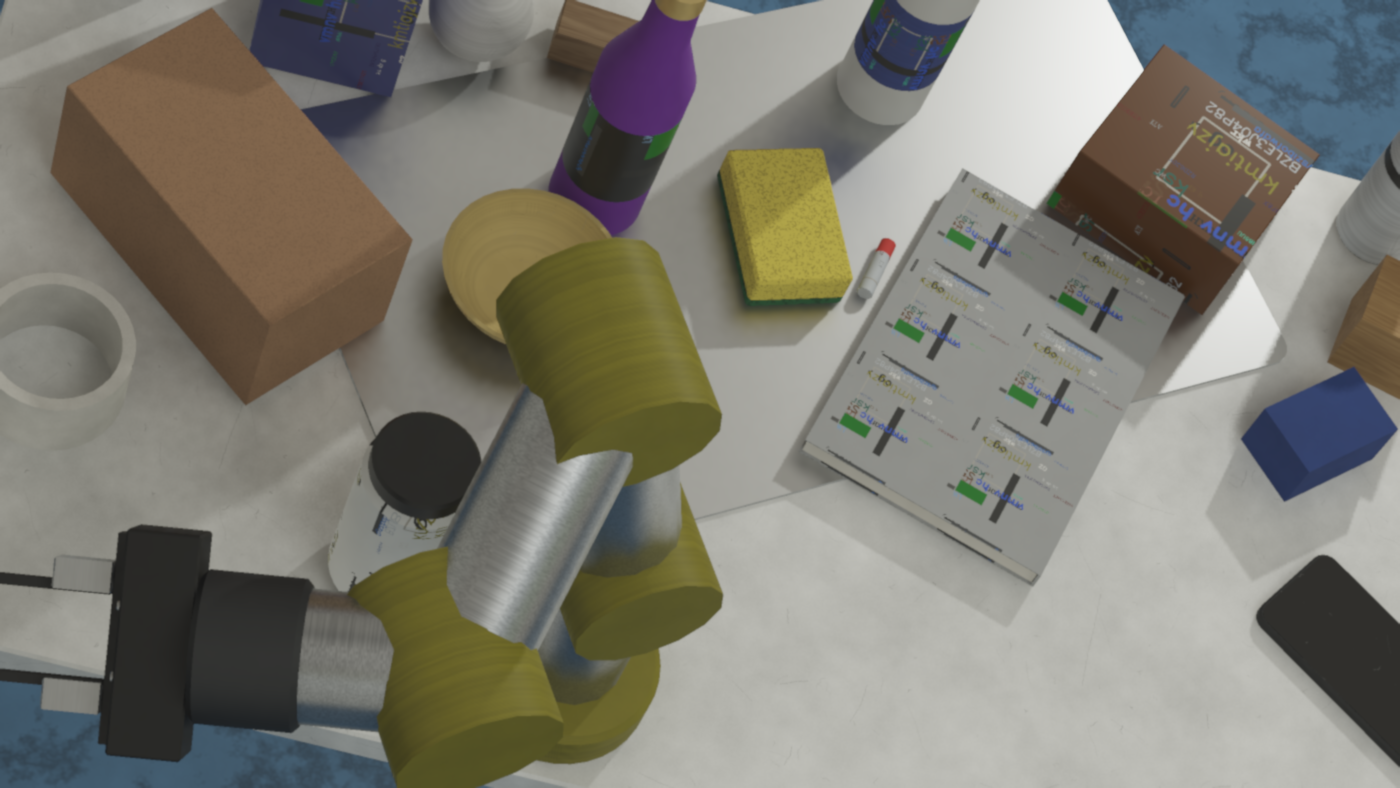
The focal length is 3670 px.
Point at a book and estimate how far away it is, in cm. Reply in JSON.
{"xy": [994, 377], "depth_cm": 228.9}
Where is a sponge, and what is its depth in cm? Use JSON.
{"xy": [784, 226], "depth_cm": 228.8}
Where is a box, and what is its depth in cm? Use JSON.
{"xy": [1182, 178], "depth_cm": 234.1}
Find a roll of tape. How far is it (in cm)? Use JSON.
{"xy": [90, 322], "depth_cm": 214.4}
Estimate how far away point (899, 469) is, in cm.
223.8
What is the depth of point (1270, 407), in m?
2.304
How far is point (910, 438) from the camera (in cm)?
225.1
